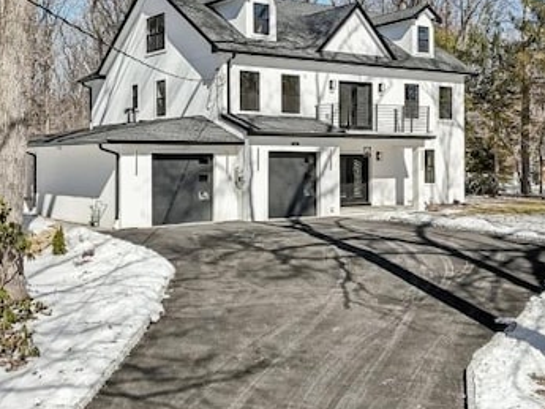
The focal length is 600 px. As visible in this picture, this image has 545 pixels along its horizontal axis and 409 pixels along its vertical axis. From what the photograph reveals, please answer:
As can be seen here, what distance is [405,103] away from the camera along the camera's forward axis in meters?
22.1

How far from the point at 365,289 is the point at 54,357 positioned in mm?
4916

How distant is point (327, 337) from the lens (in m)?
7.62

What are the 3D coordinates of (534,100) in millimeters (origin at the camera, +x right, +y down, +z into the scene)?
(11866, -4711, 26473)

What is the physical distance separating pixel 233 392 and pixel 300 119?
1467cm

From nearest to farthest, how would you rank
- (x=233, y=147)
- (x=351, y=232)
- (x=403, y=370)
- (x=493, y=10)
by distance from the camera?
(x=403, y=370), (x=351, y=232), (x=233, y=147), (x=493, y=10)

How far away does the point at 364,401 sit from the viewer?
19.2 feet

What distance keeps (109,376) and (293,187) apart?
1296 centimetres

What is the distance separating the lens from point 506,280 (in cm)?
1026

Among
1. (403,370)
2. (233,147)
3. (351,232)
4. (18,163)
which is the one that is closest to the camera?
(403,370)

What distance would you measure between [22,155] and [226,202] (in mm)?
9818

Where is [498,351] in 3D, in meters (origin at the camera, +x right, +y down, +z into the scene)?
(2.61, 1.69, 7.00)

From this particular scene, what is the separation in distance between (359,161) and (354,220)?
191 inches

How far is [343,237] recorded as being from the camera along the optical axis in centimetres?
1449

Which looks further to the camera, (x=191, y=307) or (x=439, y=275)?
(x=439, y=275)

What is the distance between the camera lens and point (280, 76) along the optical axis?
19693 mm

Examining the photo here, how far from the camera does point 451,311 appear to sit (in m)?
8.65

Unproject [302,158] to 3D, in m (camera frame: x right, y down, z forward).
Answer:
(0.97, -1.47, 19.08)

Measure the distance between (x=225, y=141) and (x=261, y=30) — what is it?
15.3ft

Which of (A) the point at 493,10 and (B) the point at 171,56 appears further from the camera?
(A) the point at 493,10

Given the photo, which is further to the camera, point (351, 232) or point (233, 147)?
point (233, 147)

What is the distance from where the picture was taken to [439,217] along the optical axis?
1801 cm

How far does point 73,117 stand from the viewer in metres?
37.9
